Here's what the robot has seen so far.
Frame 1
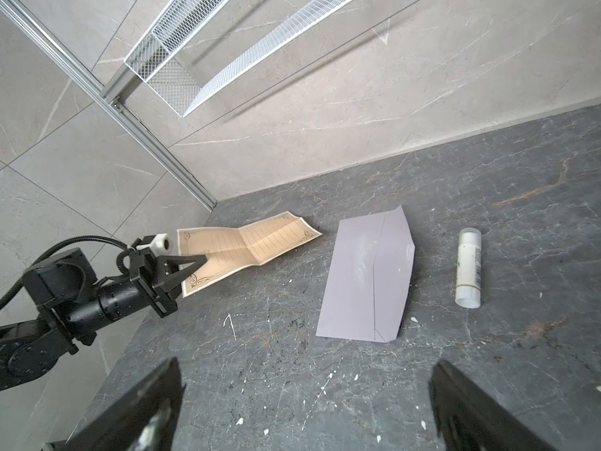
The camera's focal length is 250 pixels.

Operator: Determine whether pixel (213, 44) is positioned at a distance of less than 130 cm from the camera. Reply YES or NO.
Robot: YES
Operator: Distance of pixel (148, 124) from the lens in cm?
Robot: 80.8
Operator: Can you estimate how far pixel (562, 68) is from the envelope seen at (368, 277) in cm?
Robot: 42.2
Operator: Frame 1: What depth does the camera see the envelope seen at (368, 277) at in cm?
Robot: 39.9
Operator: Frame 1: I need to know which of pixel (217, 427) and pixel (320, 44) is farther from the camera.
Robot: pixel (320, 44)
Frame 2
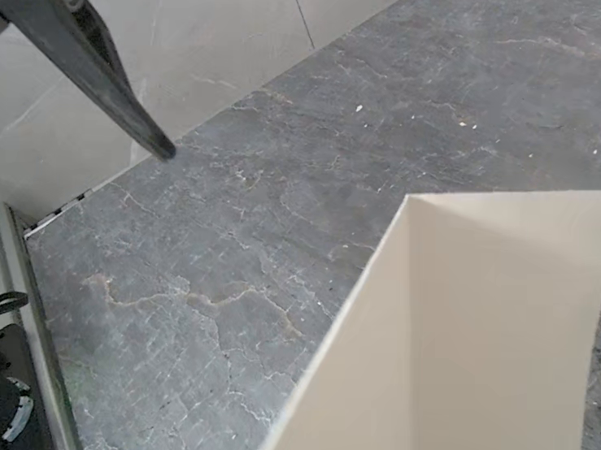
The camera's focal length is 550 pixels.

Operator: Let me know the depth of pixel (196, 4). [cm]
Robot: 73.9
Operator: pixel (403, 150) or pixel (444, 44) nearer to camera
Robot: pixel (403, 150)
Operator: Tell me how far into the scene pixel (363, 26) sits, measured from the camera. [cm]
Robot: 74.4
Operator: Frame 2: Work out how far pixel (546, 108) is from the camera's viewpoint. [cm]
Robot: 51.5
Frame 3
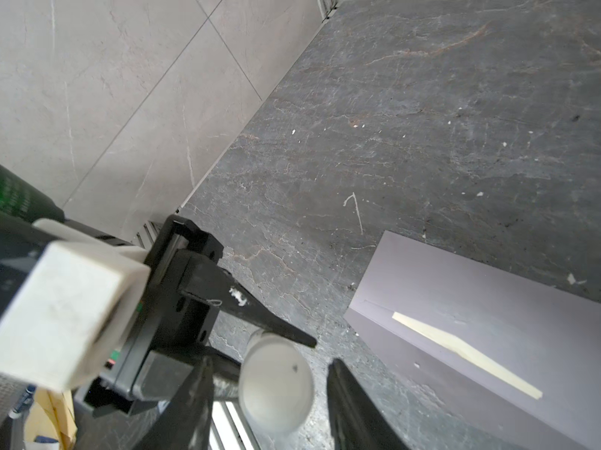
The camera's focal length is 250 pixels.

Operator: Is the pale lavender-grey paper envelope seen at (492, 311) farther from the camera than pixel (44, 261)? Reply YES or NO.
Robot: YES
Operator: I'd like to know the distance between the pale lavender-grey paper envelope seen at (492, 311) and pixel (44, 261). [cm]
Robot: 35.5
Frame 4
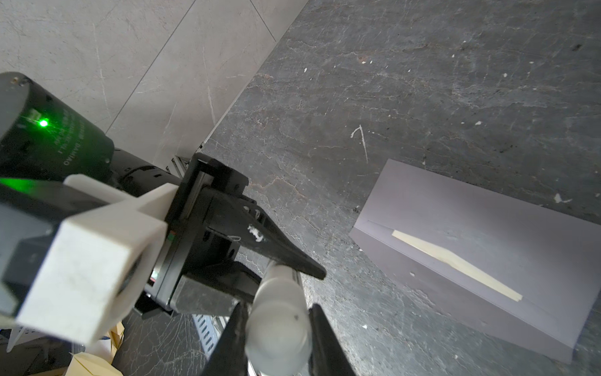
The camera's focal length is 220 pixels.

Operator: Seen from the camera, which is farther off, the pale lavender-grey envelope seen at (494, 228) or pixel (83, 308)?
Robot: pale lavender-grey envelope seen at (494, 228)
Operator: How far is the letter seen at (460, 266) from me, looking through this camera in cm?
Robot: 28.0
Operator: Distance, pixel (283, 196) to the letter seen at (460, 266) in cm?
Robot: 26.9
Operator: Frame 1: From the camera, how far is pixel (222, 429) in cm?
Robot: 38.1
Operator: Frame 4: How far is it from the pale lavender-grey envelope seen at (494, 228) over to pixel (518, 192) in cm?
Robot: 4.7
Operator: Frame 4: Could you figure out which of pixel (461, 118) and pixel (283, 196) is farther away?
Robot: pixel (283, 196)
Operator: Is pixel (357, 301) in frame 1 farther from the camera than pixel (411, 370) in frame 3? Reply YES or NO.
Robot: YES
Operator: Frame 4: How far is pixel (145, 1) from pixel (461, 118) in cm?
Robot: 62.0
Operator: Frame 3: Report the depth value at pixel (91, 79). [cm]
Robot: 44.0
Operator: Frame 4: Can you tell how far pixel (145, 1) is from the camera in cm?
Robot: 43.6
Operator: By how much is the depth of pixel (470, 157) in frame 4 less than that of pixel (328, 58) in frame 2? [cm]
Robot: 41.3
